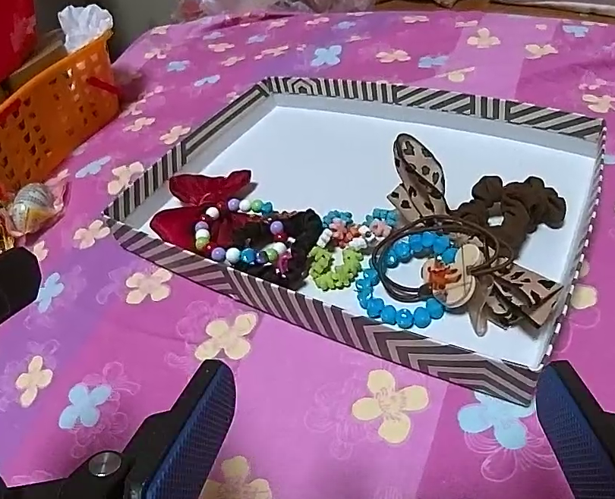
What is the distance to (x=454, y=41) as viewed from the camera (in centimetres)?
54.1

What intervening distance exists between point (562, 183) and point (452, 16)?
0.445m

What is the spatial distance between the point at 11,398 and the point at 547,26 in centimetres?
71.5

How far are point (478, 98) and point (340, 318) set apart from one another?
228 mm

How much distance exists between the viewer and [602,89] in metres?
0.394

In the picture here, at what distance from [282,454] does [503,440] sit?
107 millimetres

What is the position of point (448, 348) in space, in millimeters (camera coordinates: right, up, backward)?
(61, -44, -196)

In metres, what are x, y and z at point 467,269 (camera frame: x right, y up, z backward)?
(0.084, -0.011, -0.237)

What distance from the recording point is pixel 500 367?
0.184 m

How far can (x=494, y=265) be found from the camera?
0.235 meters

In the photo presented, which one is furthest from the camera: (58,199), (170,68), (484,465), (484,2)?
(484,2)

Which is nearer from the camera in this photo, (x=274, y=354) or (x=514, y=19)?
(x=274, y=354)

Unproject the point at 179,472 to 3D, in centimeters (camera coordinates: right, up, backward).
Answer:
(-2.7, -4.4, -8.5)

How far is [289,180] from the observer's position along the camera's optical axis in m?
0.378

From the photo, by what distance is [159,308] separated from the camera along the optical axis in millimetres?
313

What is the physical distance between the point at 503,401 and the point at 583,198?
16.9cm

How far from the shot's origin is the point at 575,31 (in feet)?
1.636

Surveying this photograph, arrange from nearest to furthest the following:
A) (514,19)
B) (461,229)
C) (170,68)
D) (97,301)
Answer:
(461,229) → (97,301) → (514,19) → (170,68)

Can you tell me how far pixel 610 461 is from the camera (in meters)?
0.068

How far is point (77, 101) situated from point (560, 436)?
0.631 m

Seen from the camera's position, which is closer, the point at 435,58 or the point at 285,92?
the point at 285,92

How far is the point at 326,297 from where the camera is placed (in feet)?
0.921

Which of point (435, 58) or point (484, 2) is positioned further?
point (484, 2)
